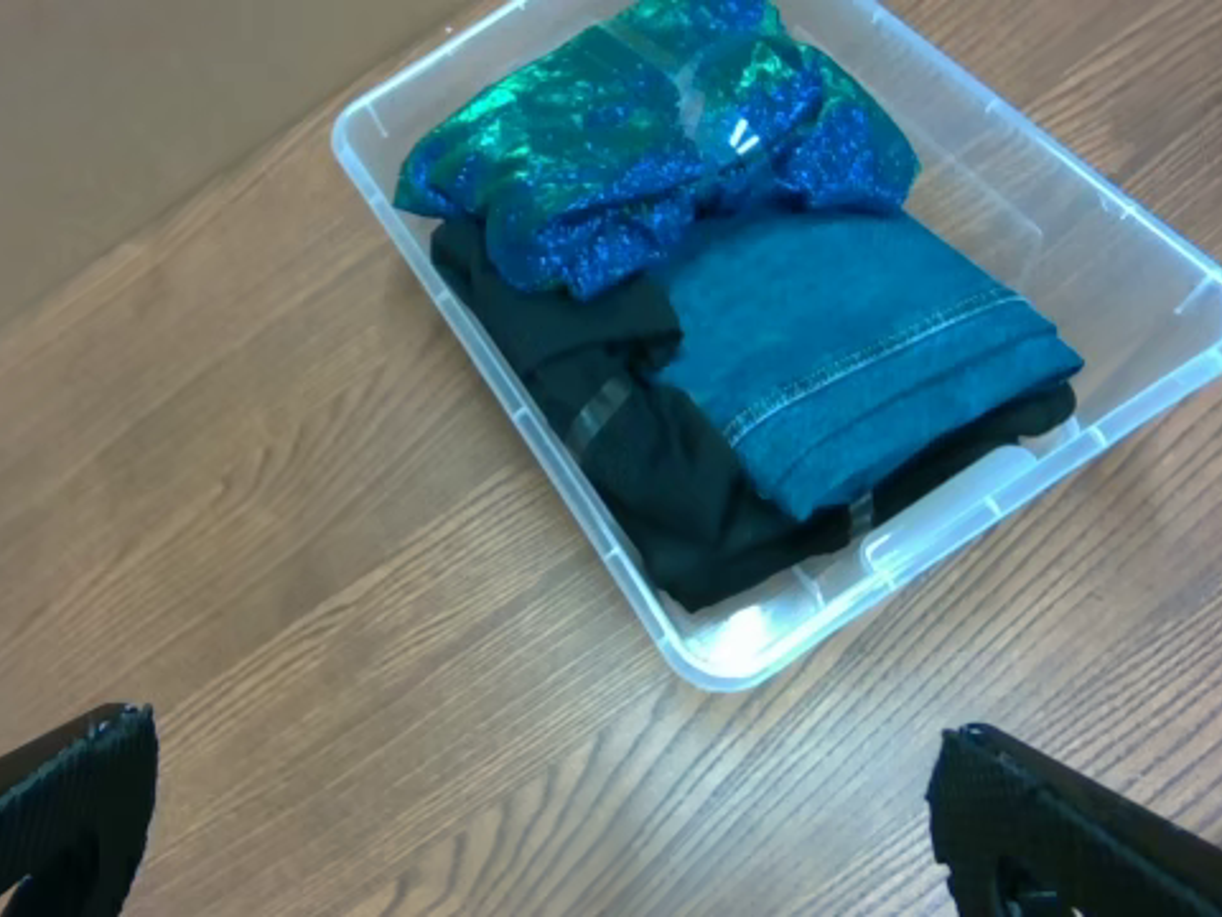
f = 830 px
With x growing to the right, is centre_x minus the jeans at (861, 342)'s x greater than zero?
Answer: No
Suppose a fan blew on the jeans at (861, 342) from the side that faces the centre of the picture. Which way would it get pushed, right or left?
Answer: Right
